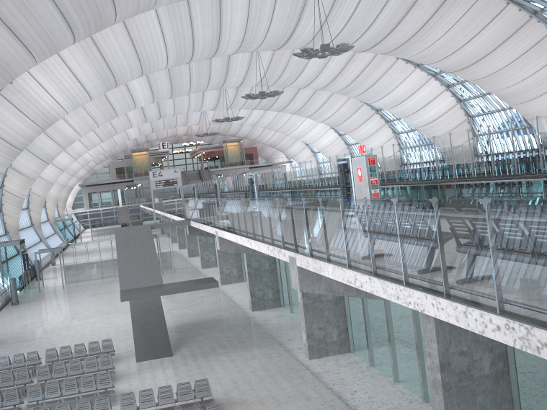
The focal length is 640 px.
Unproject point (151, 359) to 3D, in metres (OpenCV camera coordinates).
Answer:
(-4.76, 6.04, 25.11)

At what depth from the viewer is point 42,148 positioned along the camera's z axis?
59.9 m

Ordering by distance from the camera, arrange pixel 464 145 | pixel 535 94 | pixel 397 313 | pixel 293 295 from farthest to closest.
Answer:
1. pixel 535 94
2. pixel 293 295
3. pixel 397 313
4. pixel 464 145

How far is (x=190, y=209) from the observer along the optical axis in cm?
2964

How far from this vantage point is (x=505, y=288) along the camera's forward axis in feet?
18.7

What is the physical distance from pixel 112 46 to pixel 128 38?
1203 mm

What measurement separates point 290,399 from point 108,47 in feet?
97.5

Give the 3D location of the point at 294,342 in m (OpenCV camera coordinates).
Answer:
(0.83, 5.47, 25.71)

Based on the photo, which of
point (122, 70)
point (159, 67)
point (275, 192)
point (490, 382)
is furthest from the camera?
point (159, 67)

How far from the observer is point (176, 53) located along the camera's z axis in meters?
45.7

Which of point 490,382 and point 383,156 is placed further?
point 383,156

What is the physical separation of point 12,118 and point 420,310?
3949 centimetres

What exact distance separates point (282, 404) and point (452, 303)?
1291 cm

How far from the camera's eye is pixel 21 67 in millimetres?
28008

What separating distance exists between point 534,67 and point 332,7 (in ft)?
58.5

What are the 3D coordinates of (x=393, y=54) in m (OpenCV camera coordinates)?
(10.19, -12.77, 53.92)

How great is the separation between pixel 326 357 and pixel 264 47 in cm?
3219

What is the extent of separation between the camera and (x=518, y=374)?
13391 mm

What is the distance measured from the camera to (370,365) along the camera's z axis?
21.5m

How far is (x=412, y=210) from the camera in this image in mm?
7266

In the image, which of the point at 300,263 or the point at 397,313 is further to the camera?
the point at 397,313

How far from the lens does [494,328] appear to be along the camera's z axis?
236 inches

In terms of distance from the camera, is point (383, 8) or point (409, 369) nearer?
point (409, 369)
